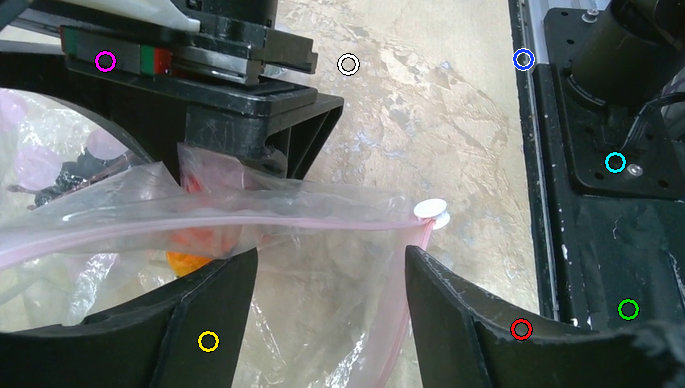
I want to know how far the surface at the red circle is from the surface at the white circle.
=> 289 mm.
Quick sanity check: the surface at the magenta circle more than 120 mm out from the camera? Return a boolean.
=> False
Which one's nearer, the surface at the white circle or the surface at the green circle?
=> The surface at the green circle.
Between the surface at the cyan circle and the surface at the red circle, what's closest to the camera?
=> The surface at the red circle.
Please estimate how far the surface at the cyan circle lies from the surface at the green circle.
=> 102 mm.
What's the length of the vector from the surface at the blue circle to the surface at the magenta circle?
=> 326 mm.
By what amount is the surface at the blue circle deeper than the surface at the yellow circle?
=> 215 mm.
